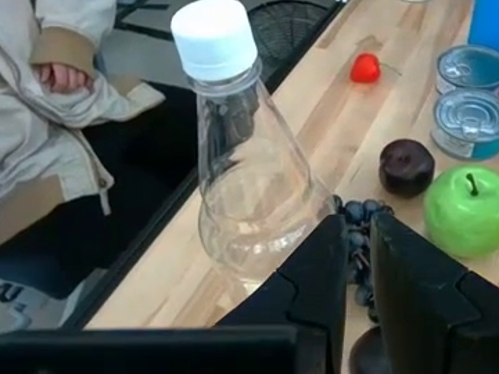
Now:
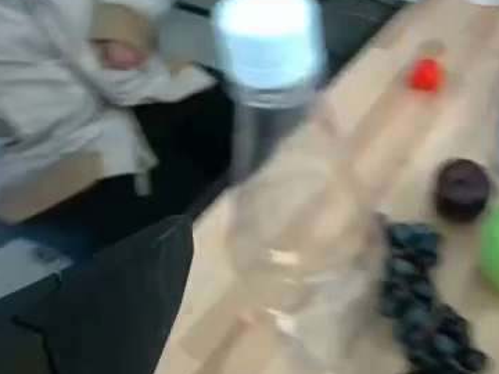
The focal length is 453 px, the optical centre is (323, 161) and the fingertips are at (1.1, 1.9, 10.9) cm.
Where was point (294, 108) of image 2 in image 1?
[241, 95]
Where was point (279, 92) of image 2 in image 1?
[227, 82]
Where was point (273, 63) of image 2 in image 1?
[221, 58]
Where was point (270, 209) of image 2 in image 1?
[234, 190]
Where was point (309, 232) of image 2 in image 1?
[268, 203]
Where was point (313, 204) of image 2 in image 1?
[269, 181]
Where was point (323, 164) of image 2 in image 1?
[276, 146]
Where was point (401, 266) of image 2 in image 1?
[357, 238]
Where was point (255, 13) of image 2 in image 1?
[203, 21]
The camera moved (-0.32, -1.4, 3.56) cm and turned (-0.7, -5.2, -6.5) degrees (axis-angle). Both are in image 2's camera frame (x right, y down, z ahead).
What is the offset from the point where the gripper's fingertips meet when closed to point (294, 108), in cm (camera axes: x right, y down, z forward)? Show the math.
Match in image 1: (241, 95)
Lens distortion: small
Without the rotation = (241, 95) rotated by (0.7, 5.2, 6.5) degrees = (291, 84)
Parallax in y = 84 − 108 = -24 px
Pixels from centre = 84 − 161 = -77 px
Depth = (focal length × move down − pixels from centre × move ahead) ÷ parallax = (453 × (-1.4) − (-77) × 3.56) ÷ (-24) = (-634.2 − (-274.12)) ÷ (-24) = -360.08 ÷ (-24) = 15.0 cm
Right of the camera = (x − centre x) × depth ÷ focal length = (294 − 323) × 15.0 ÷ 453 = -1.0 cm
Down from the camera = (y − centre y) × depth ÷ focal length = (108 − 161) × 15.0 ÷ 453 = -1.8 cm
Offset = (right, down, depth) − fingertips = (-1.0, -1.8, 15.0) − (1.1, 1.9, 10.9) = (-2.1, -3.7, 4.1) cm
Between the fingers? no
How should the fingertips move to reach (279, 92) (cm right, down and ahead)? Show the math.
Match in image 1: (227, 82)
Lens distortion: small
Without the rotation = (227, 82) rotated by (0.7, 5.2, 6.5) degrees = (279, 70)
Parallax in y = 70 − 92 = -22 px
Pixels from centre = 70 − 161 = -91 px
Depth = (focal length × move down − pixels from centre × move ahead) ÷ parallax = (453 × (-1.4) − (-91) × 3.56) ÷ (-22) = (-634.2 − (-323.96)) ÷ (-22) = -310.24 ÷ (-22) = 14.1 cm
Right of the camera = (x − centre x) × depth ÷ focal length = (279 − 323) × 14.1 ÷ 453 = -1.4 cm
Down from the camera = (y − centre y) × depth ÷ focal length = (92 − 161) × 14.1 ÷ 453 = -2.1 cm
Offset = (right, down, depth) − fingertips = (-1.4, -2.1, 14.1) − (1.1, 1.9, 10.9) = (-2.5, -4.0, 3.2) cm
Between the fingers? no
